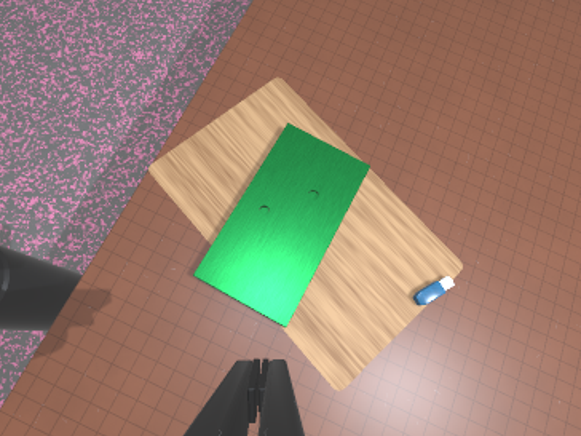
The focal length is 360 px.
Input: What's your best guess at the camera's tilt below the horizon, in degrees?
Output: 71°.
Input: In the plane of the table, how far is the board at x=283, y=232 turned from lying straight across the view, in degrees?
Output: 62°.
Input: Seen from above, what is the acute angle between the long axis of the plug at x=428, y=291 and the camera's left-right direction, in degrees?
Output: 30°.
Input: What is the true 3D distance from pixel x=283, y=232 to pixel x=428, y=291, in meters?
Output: 0.169 meters.
